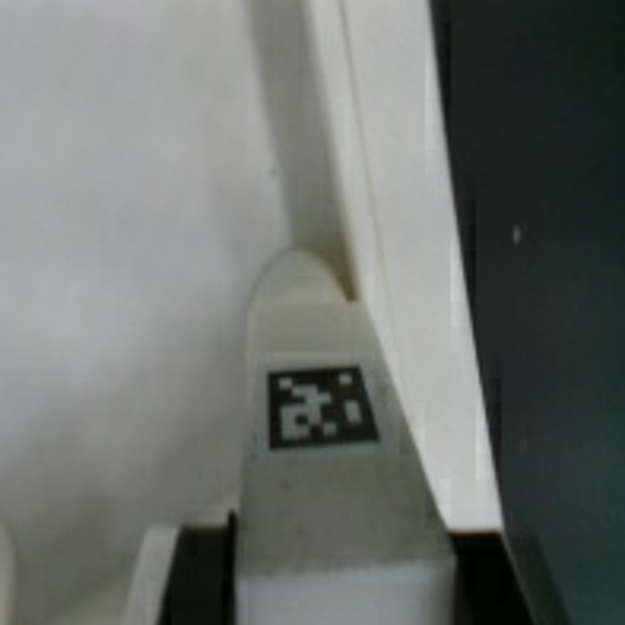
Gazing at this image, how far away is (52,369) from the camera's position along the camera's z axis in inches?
5.88

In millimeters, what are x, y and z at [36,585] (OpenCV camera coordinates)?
(-88, 49, 159)

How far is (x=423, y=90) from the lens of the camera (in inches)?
4.94

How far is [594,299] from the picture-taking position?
0.17 metres

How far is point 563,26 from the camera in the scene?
0.16 metres

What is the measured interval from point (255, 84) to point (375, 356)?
69mm

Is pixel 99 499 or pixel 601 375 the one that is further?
pixel 601 375

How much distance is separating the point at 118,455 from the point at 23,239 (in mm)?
45

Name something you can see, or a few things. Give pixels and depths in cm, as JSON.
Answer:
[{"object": "leg", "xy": [325, 423], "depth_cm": 8.5}]

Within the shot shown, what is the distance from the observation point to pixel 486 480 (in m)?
0.15

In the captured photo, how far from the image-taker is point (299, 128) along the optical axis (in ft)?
0.48

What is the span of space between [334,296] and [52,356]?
0.09 m

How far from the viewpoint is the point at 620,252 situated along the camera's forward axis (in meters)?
0.17

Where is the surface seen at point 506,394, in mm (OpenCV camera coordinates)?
(66, 16, 174)

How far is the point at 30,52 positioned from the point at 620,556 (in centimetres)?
22.0

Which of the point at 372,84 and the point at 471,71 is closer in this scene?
the point at 372,84

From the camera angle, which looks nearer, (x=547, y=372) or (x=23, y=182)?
(x=23, y=182)

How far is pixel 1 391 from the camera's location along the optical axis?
0.487 ft
